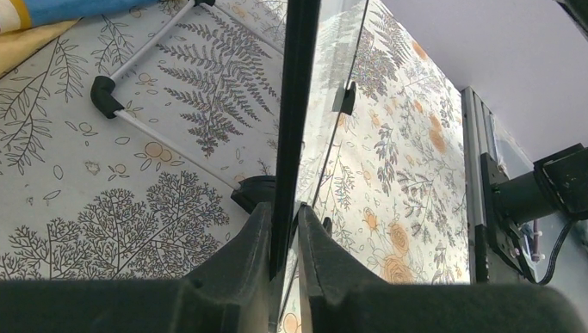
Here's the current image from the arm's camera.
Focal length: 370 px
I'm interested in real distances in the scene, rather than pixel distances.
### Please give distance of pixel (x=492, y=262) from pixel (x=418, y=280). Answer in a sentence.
In the real scene, pixel (x=492, y=262) and pixel (x=418, y=280) are separated by 6.4 inches, point to point.

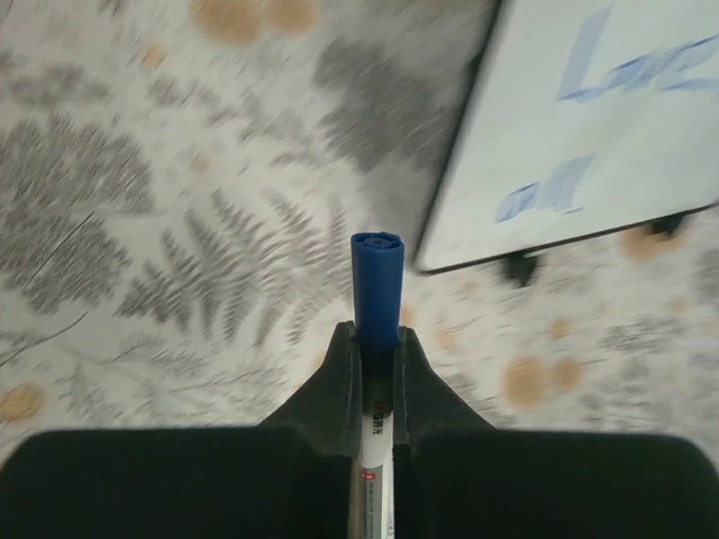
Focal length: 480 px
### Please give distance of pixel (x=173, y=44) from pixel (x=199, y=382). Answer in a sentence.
In the real scene, pixel (x=173, y=44) and pixel (x=199, y=382) are separated by 7.8 inches, point to point.

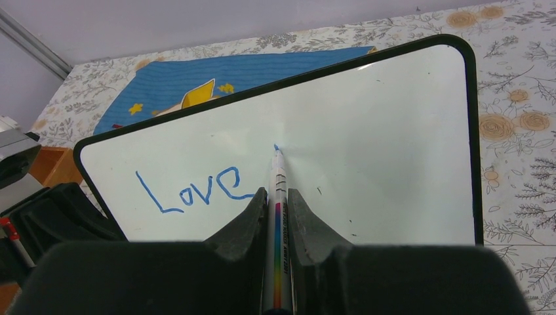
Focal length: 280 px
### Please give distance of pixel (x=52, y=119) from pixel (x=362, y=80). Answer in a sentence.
In the real scene, pixel (x=52, y=119) and pixel (x=362, y=80) are separated by 27.7 inches, point to point.

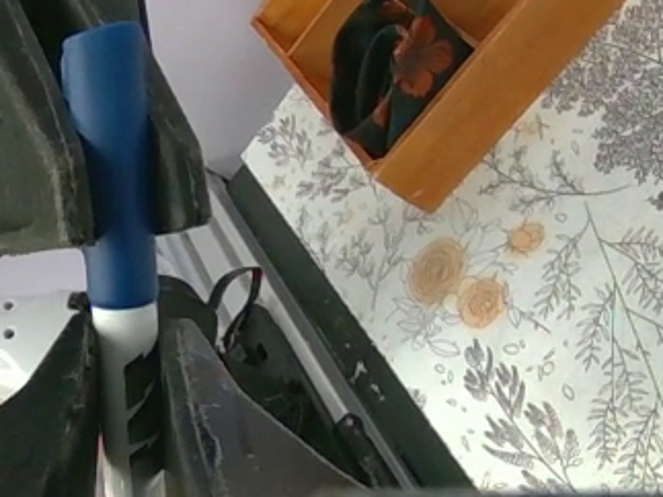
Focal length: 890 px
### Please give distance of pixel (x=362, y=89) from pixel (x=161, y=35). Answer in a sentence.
In the real scene, pixel (x=362, y=89) and pixel (x=161, y=35) are separated by 9.5 inches, point to point.

